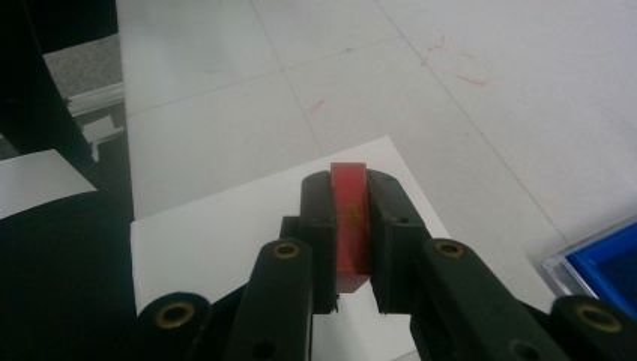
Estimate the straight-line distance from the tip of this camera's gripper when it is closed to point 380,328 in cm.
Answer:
6.7

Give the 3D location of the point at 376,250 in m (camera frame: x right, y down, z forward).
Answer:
(0.015, 0.018, 0.083)

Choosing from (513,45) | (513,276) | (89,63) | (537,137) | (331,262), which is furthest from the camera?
(89,63)

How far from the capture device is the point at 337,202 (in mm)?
96

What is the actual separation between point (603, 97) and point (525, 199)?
3.88 inches

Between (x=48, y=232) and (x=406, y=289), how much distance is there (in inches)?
7.49

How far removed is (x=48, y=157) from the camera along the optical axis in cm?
25.9

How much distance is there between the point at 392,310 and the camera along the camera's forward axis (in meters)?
0.077

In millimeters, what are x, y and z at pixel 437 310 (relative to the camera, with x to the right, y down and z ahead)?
(22, 24, 60)

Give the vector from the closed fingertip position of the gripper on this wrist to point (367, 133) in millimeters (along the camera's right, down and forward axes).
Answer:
(21, -34, 83)

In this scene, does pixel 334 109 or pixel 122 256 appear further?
pixel 334 109

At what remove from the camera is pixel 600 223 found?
0.529 ft

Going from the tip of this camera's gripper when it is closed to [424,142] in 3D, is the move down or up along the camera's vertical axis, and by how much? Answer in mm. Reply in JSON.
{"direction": "up", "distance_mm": 29}

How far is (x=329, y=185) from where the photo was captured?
97 mm

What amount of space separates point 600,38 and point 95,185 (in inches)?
14.99

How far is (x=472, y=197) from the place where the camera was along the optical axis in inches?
6.73

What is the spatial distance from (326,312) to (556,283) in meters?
0.127

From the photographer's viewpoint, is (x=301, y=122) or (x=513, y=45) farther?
(x=513, y=45)

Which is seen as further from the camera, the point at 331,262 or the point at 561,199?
the point at 561,199

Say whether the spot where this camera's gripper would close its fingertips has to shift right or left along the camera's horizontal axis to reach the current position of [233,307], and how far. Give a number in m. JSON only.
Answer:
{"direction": "left", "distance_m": 0.026}

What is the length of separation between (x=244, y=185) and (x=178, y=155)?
4.7 centimetres

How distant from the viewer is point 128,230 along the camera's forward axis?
17.2cm

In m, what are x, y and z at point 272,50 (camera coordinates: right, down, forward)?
(-0.033, -0.093, 0.235)

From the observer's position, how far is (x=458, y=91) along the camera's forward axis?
20.9 centimetres

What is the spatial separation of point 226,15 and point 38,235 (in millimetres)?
196

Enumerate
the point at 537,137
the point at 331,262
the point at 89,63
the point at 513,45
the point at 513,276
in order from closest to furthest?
the point at 331,262 → the point at 513,276 → the point at 537,137 → the point at 513,45 → the point at 89,63

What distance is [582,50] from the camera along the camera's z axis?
8.80 inches
